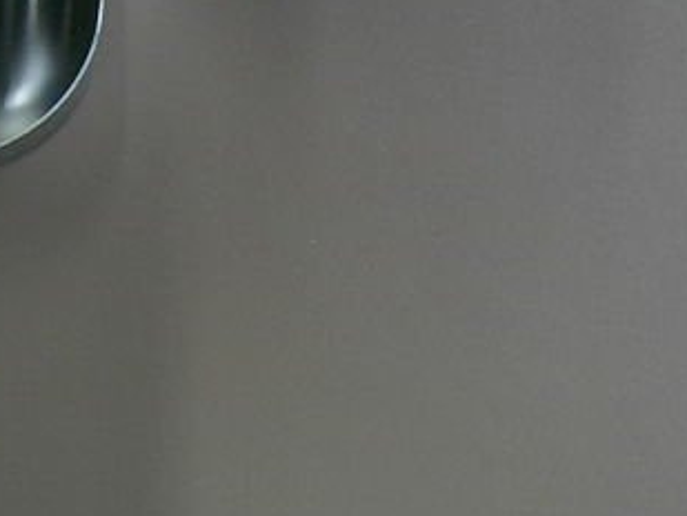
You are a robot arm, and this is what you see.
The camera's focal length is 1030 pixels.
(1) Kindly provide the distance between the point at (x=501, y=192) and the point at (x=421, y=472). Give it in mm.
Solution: around 99 millimetres
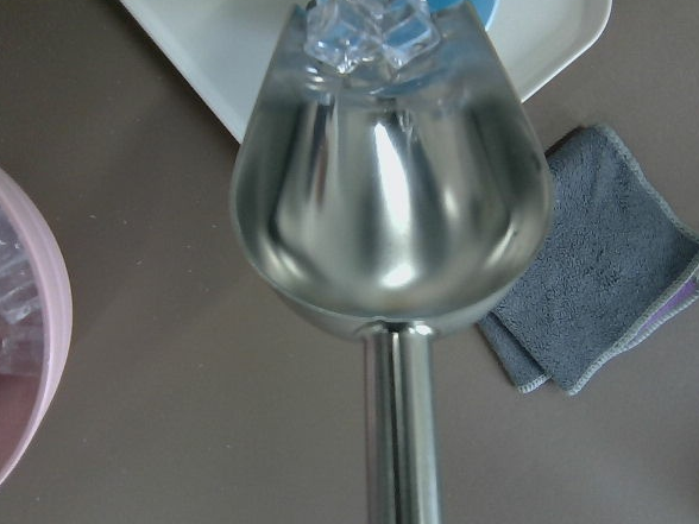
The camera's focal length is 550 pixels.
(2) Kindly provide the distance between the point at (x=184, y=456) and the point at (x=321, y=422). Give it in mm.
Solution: around 84 millimetres
